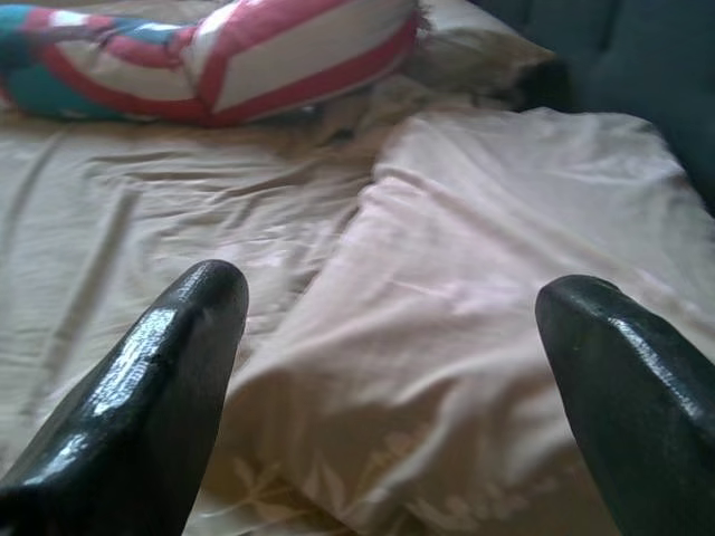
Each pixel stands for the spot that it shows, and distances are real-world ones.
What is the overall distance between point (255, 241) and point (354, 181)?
0.216 metres

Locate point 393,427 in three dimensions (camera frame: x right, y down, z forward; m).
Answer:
(0.021, 0.098, 0.278)

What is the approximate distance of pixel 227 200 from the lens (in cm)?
67.9

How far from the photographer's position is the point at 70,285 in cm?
51.3

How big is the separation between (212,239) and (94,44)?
53.4 centimetres

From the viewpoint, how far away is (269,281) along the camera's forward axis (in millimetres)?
521

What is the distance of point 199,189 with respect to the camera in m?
0.703

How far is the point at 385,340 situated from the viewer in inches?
12.17

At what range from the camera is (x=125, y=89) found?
83.9 cm

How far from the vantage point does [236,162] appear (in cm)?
77.6

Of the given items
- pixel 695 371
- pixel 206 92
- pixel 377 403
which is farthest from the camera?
pixel 206 92

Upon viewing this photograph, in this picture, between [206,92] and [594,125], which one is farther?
[206,92]

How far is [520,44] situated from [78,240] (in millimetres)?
802

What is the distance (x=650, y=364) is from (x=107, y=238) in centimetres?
64.8

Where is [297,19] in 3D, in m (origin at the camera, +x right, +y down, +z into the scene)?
(-0.099, -0.394, 0.707)

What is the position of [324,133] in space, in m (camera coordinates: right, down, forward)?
(-0.066, -0.250, 0.834)

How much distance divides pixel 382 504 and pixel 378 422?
1.94 inches

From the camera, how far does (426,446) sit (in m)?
0.269

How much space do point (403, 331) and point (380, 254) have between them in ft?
0.344

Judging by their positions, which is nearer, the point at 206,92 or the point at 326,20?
the point at 326,20

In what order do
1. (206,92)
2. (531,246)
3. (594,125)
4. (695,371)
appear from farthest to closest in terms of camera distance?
(206,92) > (594,125) > (531,246) > (695,371)

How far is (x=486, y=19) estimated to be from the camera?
870 mm

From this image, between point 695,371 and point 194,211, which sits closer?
point 695,371
